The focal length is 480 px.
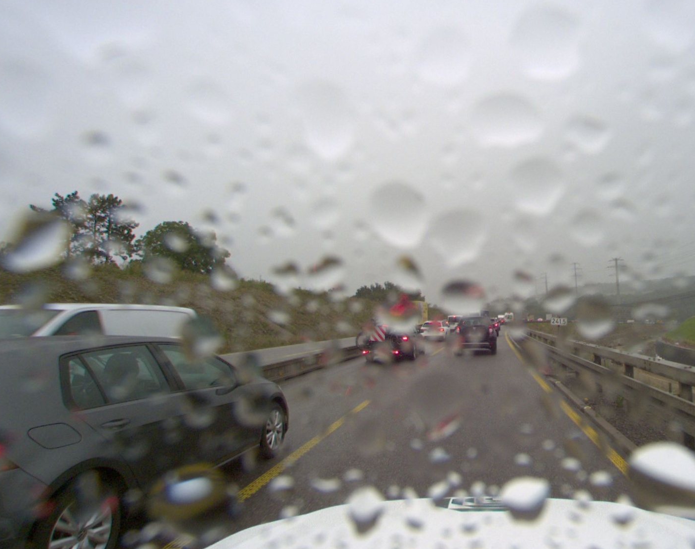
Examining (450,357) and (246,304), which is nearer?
(450,357)

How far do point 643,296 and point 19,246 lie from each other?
35337mm

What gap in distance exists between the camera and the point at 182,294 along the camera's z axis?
4426cm

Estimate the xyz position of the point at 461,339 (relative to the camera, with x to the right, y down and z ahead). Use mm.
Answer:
(4599, 2514, 18428)

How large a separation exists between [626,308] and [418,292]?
6888 millimetres

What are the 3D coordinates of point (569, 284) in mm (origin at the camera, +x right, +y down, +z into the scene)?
(7283, 254, 14540)

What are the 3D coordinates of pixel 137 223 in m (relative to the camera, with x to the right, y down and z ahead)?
(-23.71, -5.66, 66.44)

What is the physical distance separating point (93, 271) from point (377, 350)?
29818 mm

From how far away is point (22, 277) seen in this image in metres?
32.7

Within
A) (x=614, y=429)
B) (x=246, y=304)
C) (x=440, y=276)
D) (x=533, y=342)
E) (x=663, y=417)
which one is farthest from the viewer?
(x=246, y=304)

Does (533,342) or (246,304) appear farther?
(246,304)

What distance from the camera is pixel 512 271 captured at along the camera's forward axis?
1530 centimetres

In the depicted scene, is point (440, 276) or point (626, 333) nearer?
point (626, 333)

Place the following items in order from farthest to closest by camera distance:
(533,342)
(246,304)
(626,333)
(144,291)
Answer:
(246,304), (144,291), (533,342), (626,333)

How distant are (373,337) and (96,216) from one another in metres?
59.0

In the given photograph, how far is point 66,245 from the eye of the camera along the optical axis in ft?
207

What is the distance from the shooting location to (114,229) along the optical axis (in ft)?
213

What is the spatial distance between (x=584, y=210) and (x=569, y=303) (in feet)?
9.97

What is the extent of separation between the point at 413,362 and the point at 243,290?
40692 millimetres

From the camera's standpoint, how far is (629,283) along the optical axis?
13.8 m

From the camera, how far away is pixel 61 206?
209 feet

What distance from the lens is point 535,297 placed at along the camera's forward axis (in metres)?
15.0

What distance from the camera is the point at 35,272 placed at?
113 ft
